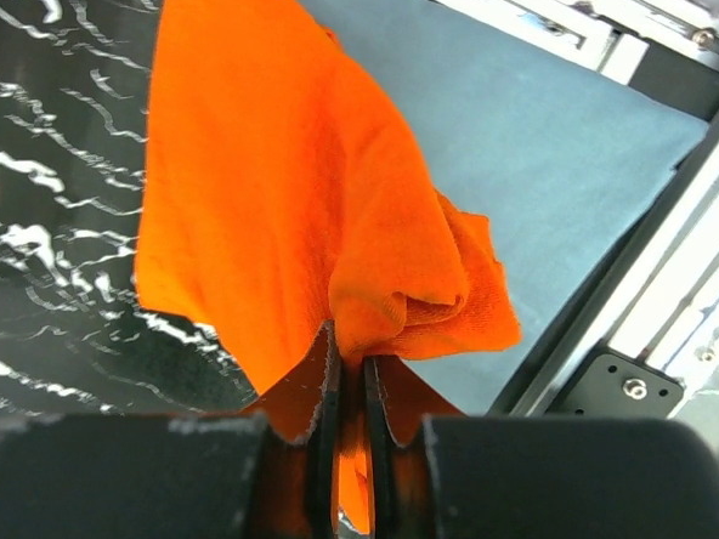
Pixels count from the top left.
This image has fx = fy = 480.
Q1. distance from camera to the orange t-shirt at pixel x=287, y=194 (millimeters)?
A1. About 188 millimetres.

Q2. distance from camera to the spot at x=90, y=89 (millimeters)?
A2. About 311 millimetres.

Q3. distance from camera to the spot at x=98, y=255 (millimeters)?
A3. About 350 millimetres.

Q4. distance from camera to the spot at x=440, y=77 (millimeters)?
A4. About 243 millimetres.

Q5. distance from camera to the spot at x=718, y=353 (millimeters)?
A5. About 320 millimetres.

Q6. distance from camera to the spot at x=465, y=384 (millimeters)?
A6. About 314 millimetres.

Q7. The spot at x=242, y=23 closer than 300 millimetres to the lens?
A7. Yep

